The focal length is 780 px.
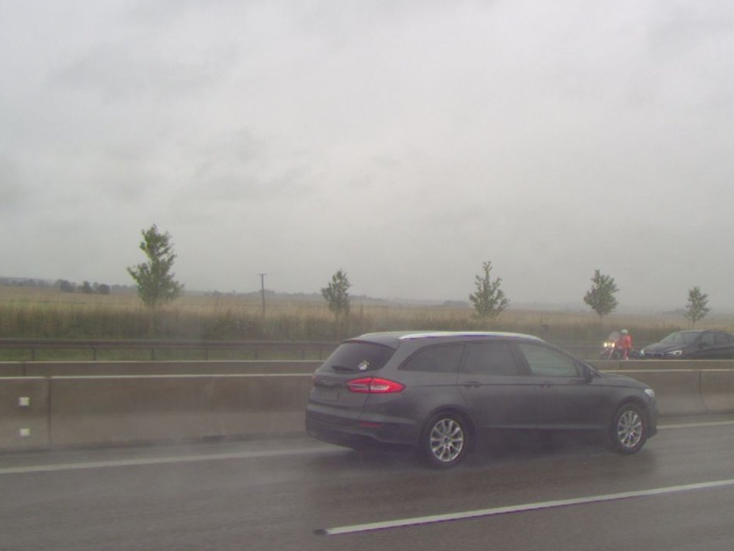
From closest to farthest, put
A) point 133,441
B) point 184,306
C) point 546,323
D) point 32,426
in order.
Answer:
point 133,441 < point 32,426 < point 184,306 < point 546,323

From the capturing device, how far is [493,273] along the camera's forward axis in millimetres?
46280

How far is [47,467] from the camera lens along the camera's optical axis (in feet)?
25.6

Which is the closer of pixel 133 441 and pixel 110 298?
pixel 133 441

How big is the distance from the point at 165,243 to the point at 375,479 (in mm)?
31047

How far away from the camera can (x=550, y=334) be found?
137 ft

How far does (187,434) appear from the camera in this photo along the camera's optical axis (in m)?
6.97

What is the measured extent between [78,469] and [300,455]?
210cm

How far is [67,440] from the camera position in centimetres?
909

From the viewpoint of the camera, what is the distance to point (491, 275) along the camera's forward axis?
46362mm

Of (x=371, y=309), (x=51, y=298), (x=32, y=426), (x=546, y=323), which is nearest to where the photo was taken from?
(x=32, y=426)

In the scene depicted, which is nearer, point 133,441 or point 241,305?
point 133,441

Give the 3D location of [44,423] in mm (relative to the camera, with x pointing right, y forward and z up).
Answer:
(-3819, 9154, -1686)

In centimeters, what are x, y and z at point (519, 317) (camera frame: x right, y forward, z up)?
(817, 4173, -218)

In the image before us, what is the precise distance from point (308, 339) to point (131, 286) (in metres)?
9.88

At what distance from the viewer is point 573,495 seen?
684 cm

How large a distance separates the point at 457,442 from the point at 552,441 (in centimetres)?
257

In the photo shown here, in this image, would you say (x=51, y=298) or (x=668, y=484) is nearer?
(x=668, y=484)

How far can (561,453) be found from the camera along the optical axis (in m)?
9.18

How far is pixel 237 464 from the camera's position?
711 centimetres

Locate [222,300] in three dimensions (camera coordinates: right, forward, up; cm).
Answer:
(-619, 3336, -105)

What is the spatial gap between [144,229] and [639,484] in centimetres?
3237

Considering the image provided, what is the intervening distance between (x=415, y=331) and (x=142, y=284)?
12894mm
